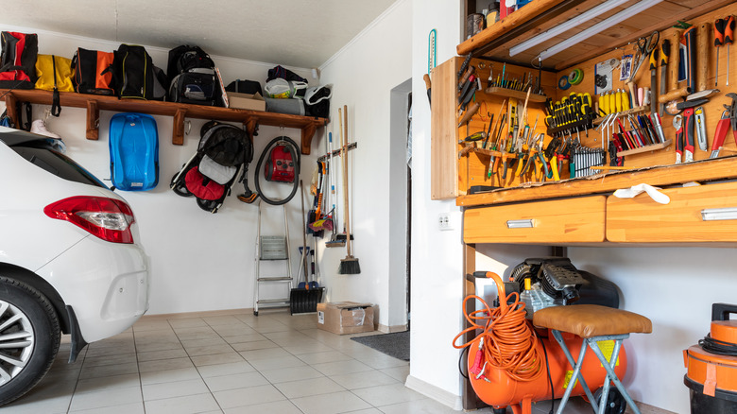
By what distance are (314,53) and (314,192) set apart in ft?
4.93

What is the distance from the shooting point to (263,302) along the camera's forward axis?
211 inches

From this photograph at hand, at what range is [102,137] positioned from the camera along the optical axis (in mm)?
4992

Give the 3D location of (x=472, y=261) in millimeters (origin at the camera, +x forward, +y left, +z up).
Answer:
(2332, -480, -250)

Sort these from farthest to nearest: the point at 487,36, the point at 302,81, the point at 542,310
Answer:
1. the point at 302,81
2. the point at 487,36
3. the point at 542,310

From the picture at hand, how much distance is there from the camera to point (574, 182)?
1745 mm

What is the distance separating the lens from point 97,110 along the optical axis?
484cm

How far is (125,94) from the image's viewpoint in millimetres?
4629

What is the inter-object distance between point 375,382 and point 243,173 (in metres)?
3.15

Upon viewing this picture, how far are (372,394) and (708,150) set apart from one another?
1.82 meters

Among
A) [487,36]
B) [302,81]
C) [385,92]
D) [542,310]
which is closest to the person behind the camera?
[542,310]

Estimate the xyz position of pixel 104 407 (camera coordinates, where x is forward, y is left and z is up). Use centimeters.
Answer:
(229, 119, -91)

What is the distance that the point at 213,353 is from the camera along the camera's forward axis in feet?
11.3

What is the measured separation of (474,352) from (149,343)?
2791mm

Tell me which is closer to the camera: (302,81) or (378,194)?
(378,194)

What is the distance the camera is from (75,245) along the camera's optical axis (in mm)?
2297

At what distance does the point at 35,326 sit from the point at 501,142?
2339 millimetres

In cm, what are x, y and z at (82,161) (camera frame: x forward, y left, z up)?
(490, 276, 44)

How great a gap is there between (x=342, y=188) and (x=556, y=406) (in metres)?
3.25

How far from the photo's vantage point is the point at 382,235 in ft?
14.6

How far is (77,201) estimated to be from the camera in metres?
2.35

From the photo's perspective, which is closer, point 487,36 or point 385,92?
point 487,36

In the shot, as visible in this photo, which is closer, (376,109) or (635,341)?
(635,341)
